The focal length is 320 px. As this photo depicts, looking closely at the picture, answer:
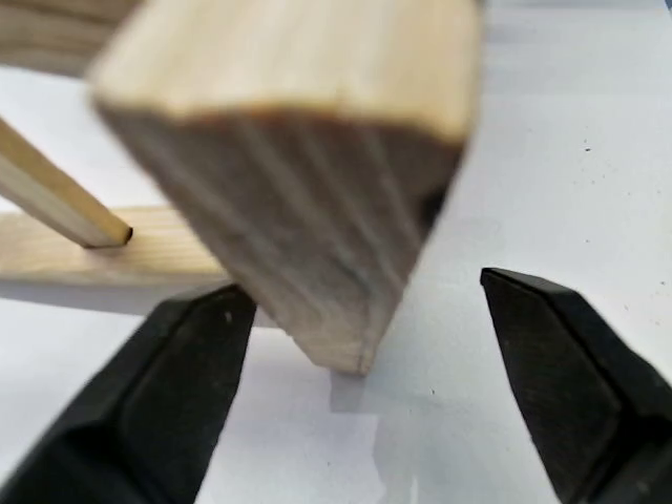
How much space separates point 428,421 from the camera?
0.413 ft

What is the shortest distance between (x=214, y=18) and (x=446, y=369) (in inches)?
5.21

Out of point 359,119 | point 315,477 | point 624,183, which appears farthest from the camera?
point 624,183

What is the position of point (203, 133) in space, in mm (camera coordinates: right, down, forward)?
(-18, -17, 39)

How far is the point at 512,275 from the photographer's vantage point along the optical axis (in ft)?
0.279

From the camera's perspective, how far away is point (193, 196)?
0.049m

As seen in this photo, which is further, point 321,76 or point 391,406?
point 391,406

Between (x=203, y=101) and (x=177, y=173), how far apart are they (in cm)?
1.2

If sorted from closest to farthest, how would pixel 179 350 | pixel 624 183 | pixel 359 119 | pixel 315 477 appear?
pixel 359 119, pixel 179 350, pixel 315 477, pixel 624 183

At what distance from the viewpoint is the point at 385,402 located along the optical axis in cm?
13.1

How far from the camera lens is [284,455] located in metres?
0.124

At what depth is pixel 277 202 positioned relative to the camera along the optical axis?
0.048 m

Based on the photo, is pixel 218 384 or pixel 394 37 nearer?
pixel 394 37

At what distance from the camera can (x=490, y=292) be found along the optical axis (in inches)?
3.65

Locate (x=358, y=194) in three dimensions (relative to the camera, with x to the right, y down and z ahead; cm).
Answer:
(0.2, -1.1, 4.6)

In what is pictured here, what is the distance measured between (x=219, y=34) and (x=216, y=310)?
52 millimetres

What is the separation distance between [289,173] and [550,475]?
79 millimetres

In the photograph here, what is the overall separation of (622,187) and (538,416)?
0.165 m

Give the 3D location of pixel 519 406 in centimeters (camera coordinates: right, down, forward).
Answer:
(4.2, 3.4, 7.8)

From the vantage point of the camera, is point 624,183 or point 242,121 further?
point 624,183

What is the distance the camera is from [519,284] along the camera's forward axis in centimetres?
7.9

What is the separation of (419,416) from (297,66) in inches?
4.96

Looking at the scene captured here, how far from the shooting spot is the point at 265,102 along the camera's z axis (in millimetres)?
38
